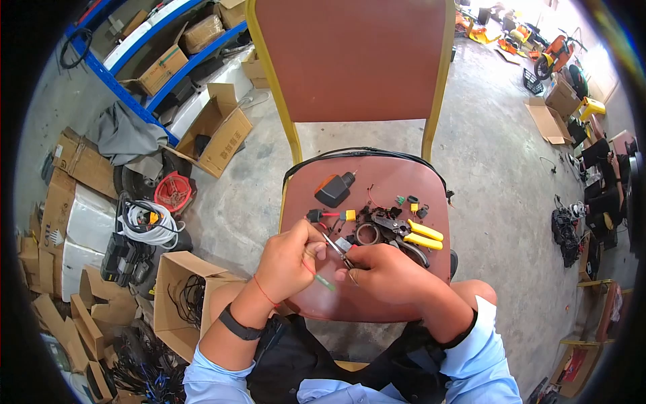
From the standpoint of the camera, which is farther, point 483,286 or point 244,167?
point 244,167

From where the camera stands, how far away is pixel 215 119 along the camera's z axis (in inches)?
44.82

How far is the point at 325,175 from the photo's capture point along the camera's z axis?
490mm

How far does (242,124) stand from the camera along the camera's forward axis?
1063 millimetres

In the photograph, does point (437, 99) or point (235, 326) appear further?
point (437, 99)

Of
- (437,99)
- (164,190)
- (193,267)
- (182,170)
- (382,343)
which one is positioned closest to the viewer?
(437,99)

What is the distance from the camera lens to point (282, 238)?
255 mm

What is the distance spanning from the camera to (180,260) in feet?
2.123

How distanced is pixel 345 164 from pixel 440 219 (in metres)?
0.258

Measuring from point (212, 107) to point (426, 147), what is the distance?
121.3 cm

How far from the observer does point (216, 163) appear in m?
1.023

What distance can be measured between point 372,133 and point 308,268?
920 mm

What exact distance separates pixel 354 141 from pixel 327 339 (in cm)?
94.9

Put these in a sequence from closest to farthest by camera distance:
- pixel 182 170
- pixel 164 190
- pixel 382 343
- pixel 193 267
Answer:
pixel 193 267 < pixel 382 343 < pixel 164 190 < pixel 182 170

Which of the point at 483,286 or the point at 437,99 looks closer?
the point at 483,286

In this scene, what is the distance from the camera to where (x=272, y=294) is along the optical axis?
0.259m

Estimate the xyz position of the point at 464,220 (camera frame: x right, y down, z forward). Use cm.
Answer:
(64.4, 7.0, 82.1)

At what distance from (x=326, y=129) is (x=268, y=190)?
453 mm

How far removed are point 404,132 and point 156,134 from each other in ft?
4.459

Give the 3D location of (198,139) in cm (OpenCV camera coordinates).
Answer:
(-85.0, -43.3, 110.7)

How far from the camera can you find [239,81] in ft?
3.911

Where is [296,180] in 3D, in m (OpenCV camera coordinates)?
(-0.078, -0.060, 0.498)

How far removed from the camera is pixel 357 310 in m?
0.366
